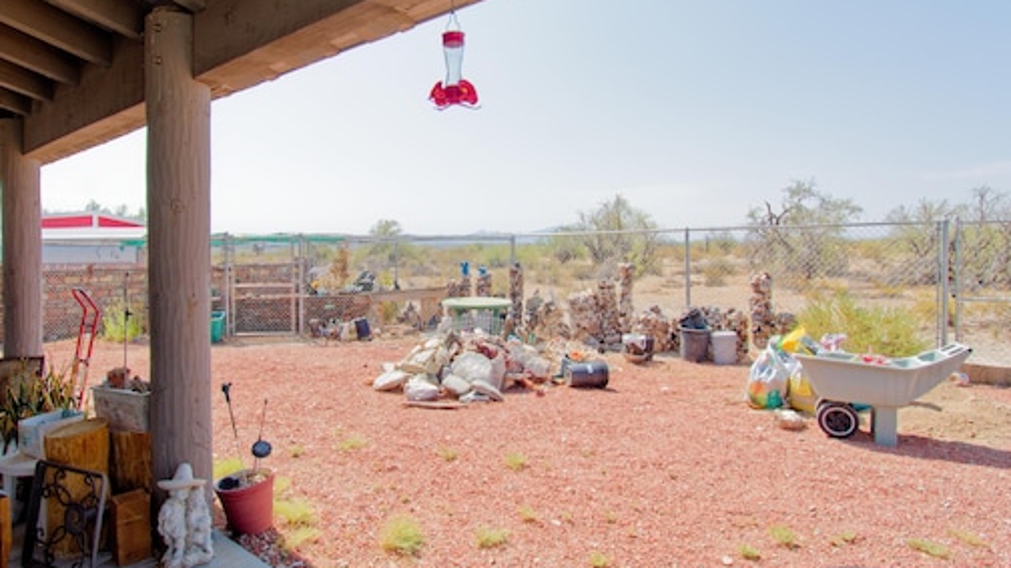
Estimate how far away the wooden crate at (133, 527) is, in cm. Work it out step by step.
Edge pixels: (128, 491), (132, 564)
True size ≈ 33.5 cm
Size in pixels = √((132 − 128)² + (564 − 491)²) = 73 px
Focal length ≈ 580 px
Distance = focal length × true size / size in pixels = 580 × 33.5 / 73 = 266.2 cm
